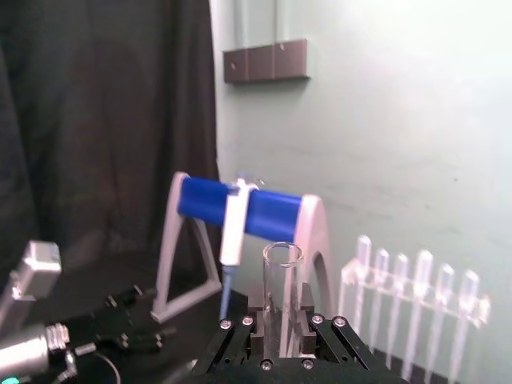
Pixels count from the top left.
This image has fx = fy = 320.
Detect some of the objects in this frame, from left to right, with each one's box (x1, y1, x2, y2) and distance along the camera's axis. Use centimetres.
black curtain: [0, 0, 218, 278], 76.8 cm
blue and white pipette stand: [152, 172, 334, 322], 46.4 cm
white pipette: [219, 175, 258, 321], 46.2 cm
brown wall switch box: [223, 39, 312, 84], 77.9 cm
white test tube rack: [338, 235, 490, 384], 42.0 cm
white pipette: [352, 235, 371, 334], 39.1 cm
white pipette: [402, 250, 433, 380], 35.9 cm
white pipette: [424, 264, 454, 384], 34.6 cm
white pipette: [449, 270, 479, 384], 33.1 cm

